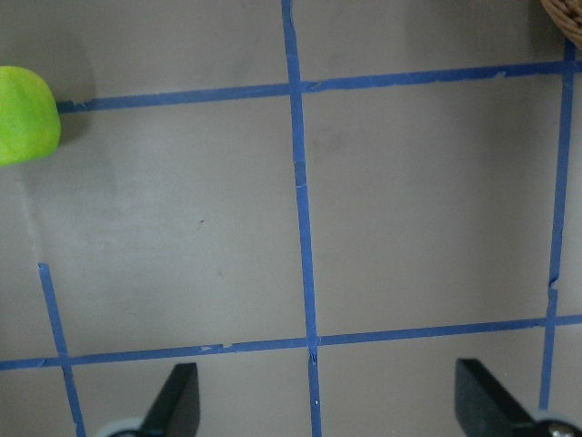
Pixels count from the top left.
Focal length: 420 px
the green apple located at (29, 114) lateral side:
left
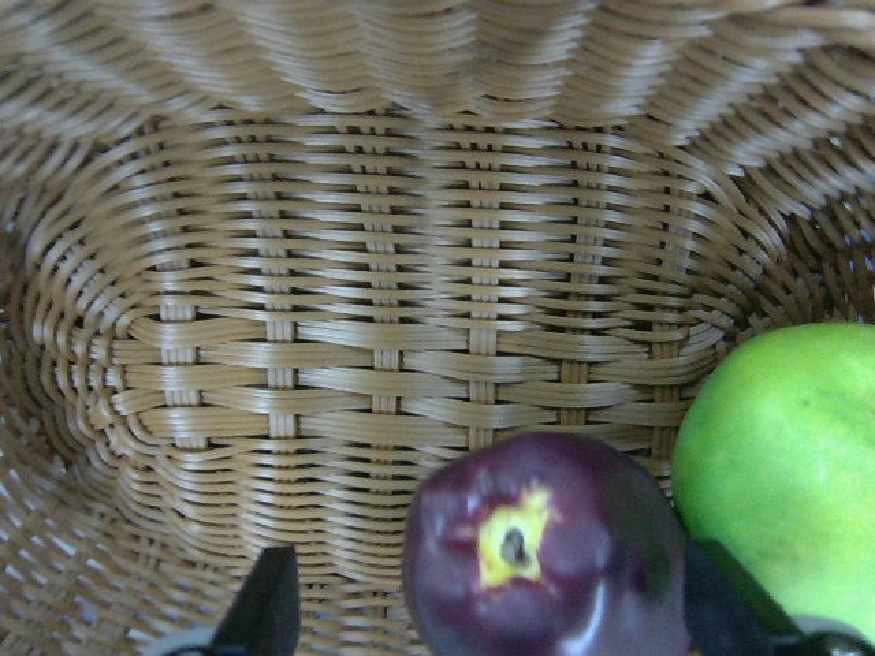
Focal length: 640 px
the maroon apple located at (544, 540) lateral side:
right
